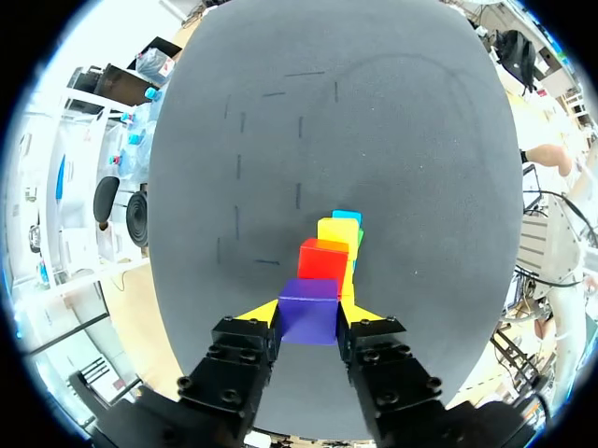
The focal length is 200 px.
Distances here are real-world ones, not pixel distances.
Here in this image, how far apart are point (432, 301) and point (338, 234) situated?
0.641ft

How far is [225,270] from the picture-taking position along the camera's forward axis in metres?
0.265

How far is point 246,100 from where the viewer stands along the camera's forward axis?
23.6 cm

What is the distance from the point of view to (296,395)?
0.905 ft

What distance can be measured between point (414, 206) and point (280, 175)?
6.76 inches

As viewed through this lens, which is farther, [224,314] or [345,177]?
[224,314]

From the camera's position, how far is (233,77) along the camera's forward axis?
0.234 m

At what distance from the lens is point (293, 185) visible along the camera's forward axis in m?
0.238

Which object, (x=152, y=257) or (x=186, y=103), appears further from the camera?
(x=152, y=257)

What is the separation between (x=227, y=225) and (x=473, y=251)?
35.4 cm

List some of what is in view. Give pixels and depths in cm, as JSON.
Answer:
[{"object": "red cubes", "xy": [322, 259], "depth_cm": 12.3}, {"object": "purple cube", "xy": [308, 318], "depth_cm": 9.4}]

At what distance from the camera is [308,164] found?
232mm

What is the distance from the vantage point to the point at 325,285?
112mm

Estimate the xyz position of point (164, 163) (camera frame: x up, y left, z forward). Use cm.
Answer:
(11.4, 25.4, 26.7)

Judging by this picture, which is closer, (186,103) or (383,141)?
(383,141)

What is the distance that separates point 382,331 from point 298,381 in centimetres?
31.1

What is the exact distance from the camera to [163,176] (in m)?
0.270

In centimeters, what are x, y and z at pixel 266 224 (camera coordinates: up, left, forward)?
(0.5, 5.3, 24.8)
